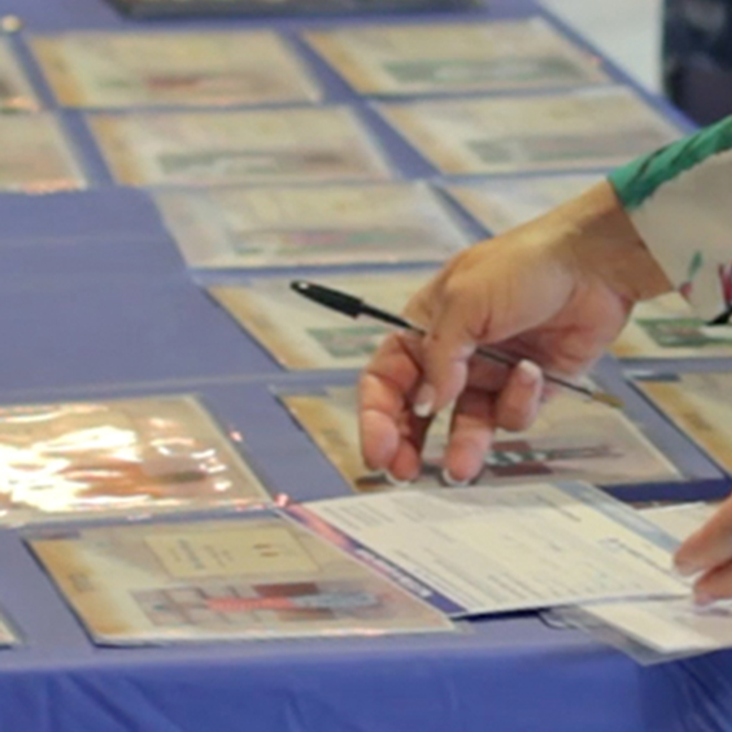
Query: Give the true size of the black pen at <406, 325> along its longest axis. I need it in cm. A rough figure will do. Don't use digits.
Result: Sixteen centimetres.
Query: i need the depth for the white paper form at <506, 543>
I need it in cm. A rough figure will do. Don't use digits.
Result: One hundred forty-eight centimetres.
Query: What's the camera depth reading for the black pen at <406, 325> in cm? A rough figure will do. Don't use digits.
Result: One hundred sixty-three centimetres.
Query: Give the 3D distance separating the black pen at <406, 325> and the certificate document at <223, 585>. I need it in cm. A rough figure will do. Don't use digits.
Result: Twenty-three centimetres.
